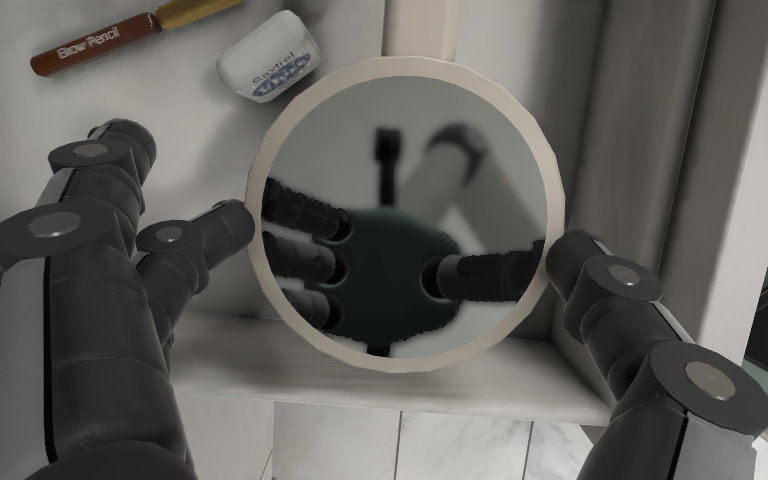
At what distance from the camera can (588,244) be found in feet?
0.404

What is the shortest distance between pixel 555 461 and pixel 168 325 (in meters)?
1.126

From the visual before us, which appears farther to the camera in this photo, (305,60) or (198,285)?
(305,60)

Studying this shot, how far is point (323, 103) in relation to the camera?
12.2 centimetres

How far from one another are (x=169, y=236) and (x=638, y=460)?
11.1 centimetres

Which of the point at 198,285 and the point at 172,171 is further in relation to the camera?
the point at 172,171

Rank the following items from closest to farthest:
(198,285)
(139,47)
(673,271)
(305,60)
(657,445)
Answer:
1. (657,445)
2. (198,285)
3. (673,271)
4. (305,60)
5. (139,47)

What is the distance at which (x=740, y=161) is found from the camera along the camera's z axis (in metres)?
0.141

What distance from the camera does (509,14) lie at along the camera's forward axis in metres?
0.222

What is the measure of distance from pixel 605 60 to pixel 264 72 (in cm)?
17.0

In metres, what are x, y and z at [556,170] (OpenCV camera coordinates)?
(0.052, -0.021, 0.126)

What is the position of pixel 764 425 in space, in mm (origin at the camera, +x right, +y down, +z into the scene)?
(67, 33, 75)

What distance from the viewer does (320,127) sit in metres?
0.124

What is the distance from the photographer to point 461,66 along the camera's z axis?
0.120 meters

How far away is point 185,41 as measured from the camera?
22.6cm

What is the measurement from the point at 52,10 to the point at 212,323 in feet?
0.617

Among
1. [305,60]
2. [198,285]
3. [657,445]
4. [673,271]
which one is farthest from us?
[305,60]

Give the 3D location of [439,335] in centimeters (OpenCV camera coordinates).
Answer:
(1.8, 3.1, 13.7)

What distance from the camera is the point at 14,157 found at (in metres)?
0.239

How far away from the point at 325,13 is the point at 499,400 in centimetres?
21.2

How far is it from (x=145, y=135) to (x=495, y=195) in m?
0.101

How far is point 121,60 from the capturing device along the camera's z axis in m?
0.229

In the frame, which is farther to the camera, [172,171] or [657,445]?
[172,171]
